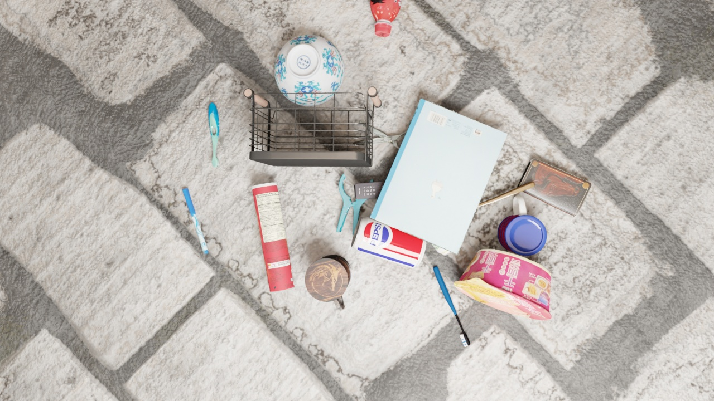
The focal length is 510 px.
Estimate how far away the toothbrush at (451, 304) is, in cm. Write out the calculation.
Opposite edges: (433, 266), (468, 346)
Physical size across the view ≈ 17.3 cm
Size in the image = √((468 − 433)² + (346 − 266)²) = 87 px
Distance = focal length × physical size ÷ size in the image = 510 × 17.3 ÷ 87 = 101.4 cm
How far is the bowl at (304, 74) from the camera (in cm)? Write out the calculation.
Opposite edges: (308, 34), (308, 106)
Physical size across the view ≈ 14.1 cm
Size in the image = 106 − 34 = 72 px
Distance = focal length × physical size ÷ size in the image = 510 × 14.1 ÷ 72 = 99.9 cm
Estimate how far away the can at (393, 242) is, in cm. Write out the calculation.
Opposite edges: (356, 231), (424, 253)
Physical size across the view ≈ 13.7 cm
Size in the image = √((424 − 356)² + (253 − 231)²) = 71 px
Distance = focal length × physical size ÷ size in the image = 510 × 13.7 ÷ 71 = 98.4 cm
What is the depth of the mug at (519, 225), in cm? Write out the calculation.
Opposite edges: (512, 199), (545, 242)
Physical size across the view ≈ 10.4 cm
Size in the image = √((545 − 512)² + (242 − 199)²) = 54 px
Distance = focal length × physical size ÷ size in the image = 510 × 10.4 ÷ 54 = 98.2 cm
